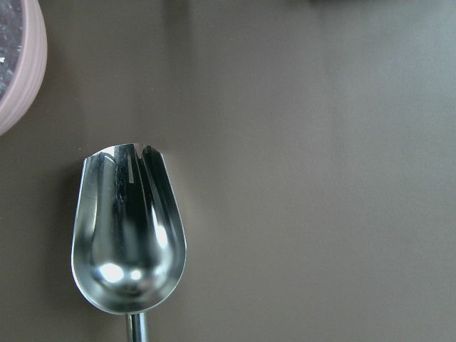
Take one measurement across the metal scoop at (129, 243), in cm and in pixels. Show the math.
Physical span ≈ 15.1 cm
Endpoints: (122, 313), (140, 144)
Apparent span = sqrt((140 - 122)^2 + (313 - 144)^2) = 170 px
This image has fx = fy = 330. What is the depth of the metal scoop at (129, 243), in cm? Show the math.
Distance = focal length * physical span / apparent span = 330 * 15.1 / 170 = 29.3 cm
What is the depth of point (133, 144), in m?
0.311
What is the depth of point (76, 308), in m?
0.318
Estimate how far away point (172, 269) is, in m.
0.299
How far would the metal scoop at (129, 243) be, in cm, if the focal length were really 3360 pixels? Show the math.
Distance = focal length * physical span / apparent span = 3360 * 15.1 / 170 = 298.4 cm
